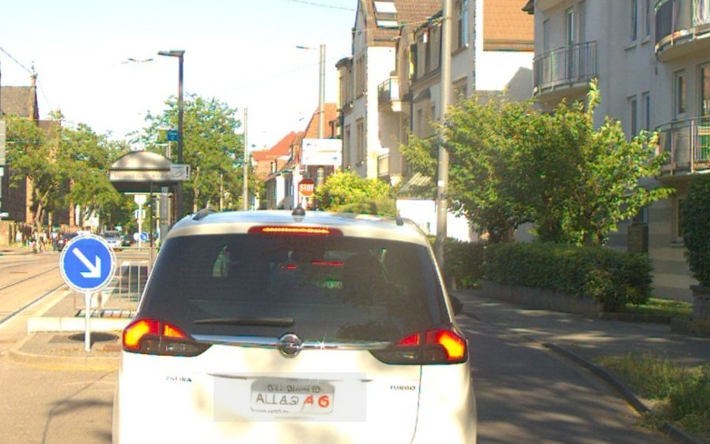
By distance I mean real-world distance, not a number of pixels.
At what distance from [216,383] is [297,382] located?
0.37m

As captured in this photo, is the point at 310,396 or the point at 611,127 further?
the point at 611,127

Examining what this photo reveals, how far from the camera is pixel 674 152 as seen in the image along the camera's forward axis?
28.9 m

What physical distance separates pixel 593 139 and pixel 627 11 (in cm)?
723

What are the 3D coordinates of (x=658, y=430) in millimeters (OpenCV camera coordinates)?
(2563, 1692, 11075)

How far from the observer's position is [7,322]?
69.1 feet

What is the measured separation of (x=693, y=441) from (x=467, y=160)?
25.3 meters

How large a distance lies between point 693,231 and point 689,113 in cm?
1122

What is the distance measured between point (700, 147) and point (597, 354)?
1445 cm

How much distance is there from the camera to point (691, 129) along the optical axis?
28316 millimetres

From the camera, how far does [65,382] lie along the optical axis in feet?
41.7

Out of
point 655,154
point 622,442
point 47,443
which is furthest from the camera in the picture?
point 655,154

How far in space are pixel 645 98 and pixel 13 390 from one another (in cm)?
2520

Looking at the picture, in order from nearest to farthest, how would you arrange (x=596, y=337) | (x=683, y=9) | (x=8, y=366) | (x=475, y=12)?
1. (x=8, y=366)
2. (x=596, y=337)
3. (x=683, y=9)
4. (x=475, y=12)

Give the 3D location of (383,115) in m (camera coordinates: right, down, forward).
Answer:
(1.45, -5.33, 67.57)

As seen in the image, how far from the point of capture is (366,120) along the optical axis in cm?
6797

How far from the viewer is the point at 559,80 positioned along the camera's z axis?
1551 inches

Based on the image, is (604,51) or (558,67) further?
(558,67)

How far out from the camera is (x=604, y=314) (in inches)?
938

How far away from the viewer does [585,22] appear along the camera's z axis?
122ft

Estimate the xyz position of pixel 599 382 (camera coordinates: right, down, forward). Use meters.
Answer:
(2.69, 1.69, 14.38)

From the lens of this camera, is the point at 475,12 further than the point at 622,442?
Yes

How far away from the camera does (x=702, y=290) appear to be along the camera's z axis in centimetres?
1970
